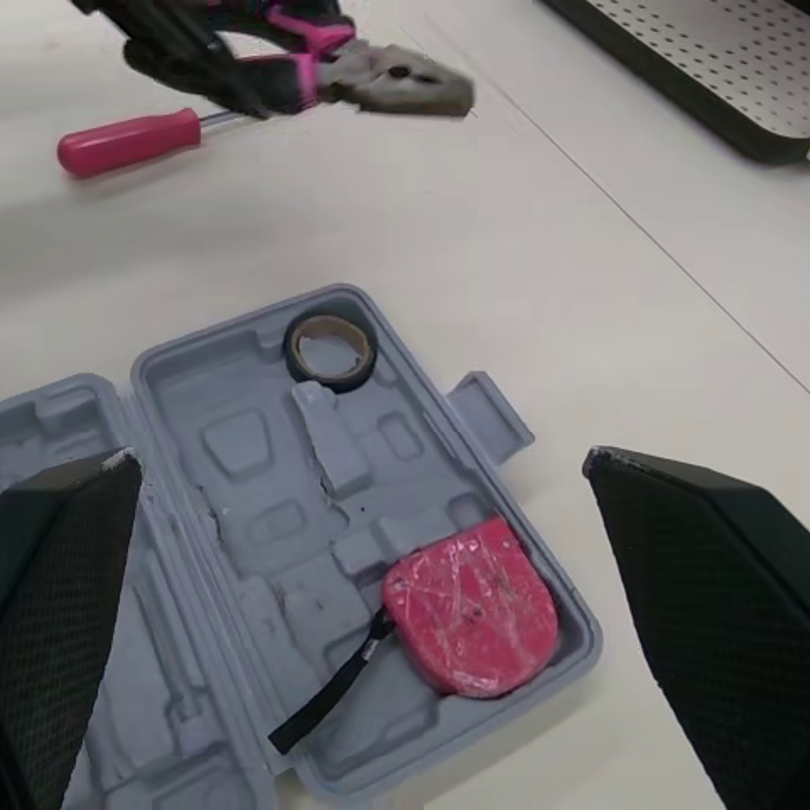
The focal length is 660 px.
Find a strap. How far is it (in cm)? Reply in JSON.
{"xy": [309, 716], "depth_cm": 21.6}
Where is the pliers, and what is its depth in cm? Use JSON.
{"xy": [174, 46], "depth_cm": 22.7}
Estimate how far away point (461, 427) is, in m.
0.287
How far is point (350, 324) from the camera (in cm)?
32.2
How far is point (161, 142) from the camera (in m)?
0.398
